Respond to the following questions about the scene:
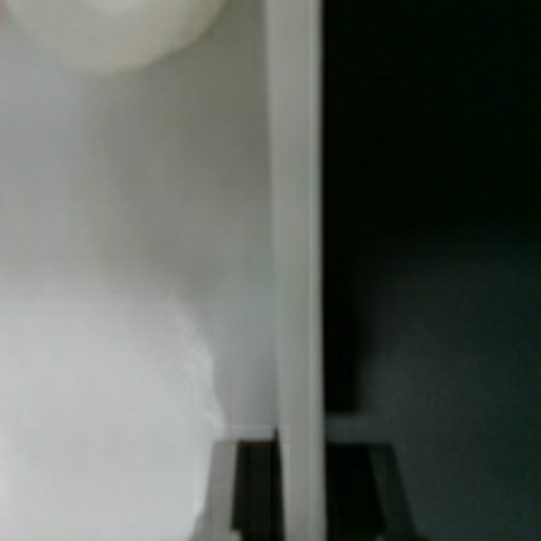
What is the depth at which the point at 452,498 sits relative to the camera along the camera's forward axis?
97 mm

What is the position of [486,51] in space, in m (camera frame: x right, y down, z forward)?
(0.041, -0.024, 0.075)

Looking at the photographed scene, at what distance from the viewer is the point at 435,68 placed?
7.5 cm

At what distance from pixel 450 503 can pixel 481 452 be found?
1.1cm

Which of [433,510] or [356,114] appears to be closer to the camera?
[356,114]

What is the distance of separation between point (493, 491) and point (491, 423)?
0.038 ft

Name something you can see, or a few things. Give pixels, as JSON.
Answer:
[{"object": "leg", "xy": [295, 242]}]

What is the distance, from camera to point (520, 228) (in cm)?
8.2

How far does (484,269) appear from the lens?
0.08m

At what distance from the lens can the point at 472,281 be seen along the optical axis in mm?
84

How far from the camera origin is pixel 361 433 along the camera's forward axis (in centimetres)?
9.3

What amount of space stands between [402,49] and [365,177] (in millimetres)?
15

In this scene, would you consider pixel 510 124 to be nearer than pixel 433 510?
Yes

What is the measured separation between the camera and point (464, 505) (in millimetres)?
97

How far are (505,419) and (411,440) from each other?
22 mm

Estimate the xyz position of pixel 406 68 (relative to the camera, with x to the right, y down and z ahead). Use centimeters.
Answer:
(2.6, -2.2, 7.5)

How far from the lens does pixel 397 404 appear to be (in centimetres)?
9.1
